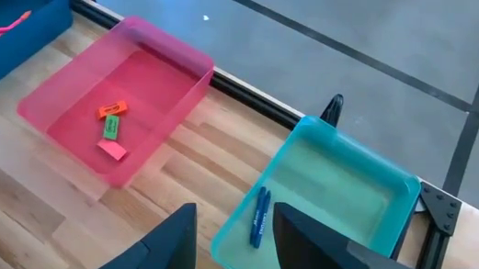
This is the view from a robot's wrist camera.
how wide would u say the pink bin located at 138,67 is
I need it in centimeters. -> 25.8 centimeters
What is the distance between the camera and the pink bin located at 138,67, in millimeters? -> 553 millimeters, roughly.
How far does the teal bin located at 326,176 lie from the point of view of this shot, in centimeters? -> Maybe 47.5 centimeters.
